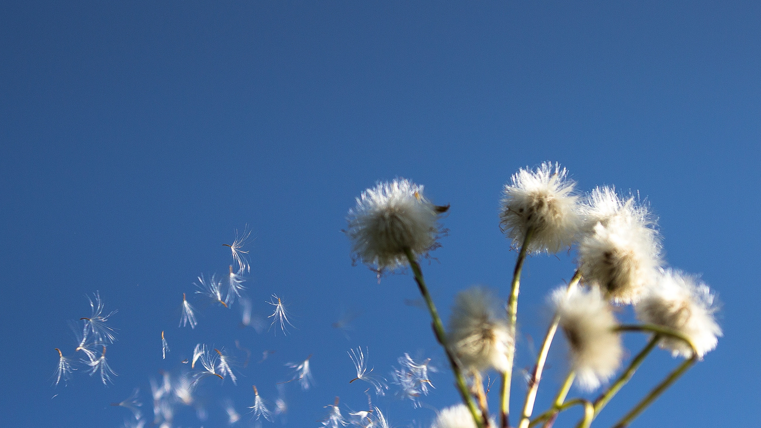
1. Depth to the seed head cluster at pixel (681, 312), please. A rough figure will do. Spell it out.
one hundred fifty-three millimetres
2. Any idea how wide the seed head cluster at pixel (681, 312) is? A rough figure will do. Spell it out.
sixteen millimetres
